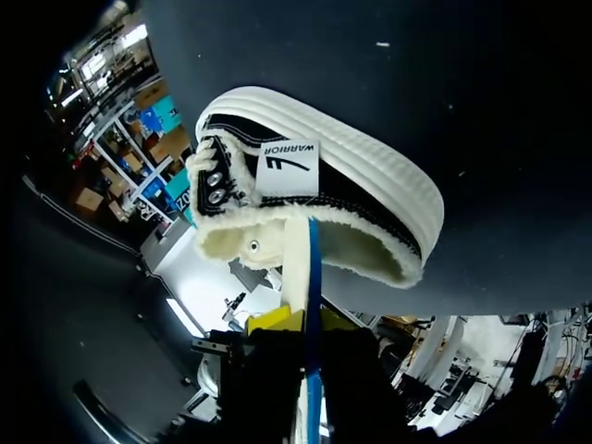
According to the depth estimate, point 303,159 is 0.1 m from the camera.
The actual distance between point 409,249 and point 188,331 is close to 3.9 m.
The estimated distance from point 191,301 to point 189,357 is 1.1 m.
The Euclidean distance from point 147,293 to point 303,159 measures 4.4 m.
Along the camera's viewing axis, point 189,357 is 2.5 m out.
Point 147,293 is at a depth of 2.8 m.
